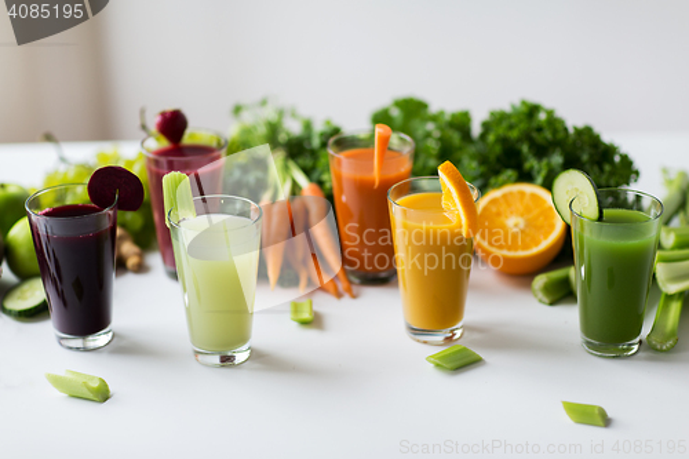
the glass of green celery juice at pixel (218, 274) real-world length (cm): 14.4
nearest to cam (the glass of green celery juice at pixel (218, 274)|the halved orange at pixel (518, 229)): glass of green celery juice
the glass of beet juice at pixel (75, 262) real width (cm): 6.4
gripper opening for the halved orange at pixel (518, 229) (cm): 8.6
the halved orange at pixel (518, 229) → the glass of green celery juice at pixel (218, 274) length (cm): 31.8
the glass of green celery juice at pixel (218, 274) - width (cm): 6.6
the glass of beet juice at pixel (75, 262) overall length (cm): 14.4
